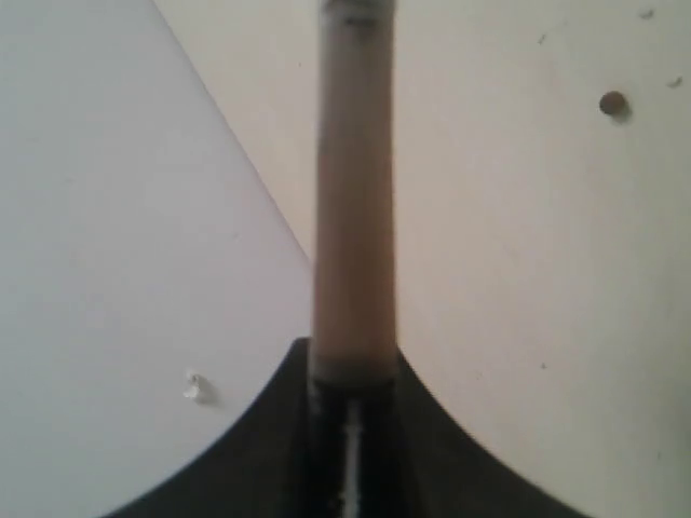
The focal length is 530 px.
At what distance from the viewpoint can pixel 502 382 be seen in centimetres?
31.9

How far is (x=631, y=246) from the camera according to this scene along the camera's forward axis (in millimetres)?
206

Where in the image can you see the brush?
(355, 194)

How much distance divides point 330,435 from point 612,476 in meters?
0.267

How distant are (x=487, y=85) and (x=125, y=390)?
0.281 meters

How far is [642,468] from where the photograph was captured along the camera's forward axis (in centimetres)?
26.3

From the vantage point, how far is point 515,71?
20.6 cm

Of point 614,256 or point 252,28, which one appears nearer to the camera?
point 614,256

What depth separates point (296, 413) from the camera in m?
0.084

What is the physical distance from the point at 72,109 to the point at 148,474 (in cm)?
24.3

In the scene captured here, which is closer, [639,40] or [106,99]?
[639,40]

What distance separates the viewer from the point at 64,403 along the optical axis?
320mm

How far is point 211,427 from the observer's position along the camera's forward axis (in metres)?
0.366

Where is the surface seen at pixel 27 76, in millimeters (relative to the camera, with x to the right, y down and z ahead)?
(-206, -103, 350)

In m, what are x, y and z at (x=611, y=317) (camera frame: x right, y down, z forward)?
(0.115, 0.036, 0.231)

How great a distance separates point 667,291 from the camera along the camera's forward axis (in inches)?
8.02

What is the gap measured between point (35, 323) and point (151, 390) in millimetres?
81

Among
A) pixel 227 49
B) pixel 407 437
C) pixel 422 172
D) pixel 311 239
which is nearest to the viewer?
pixel 407 437
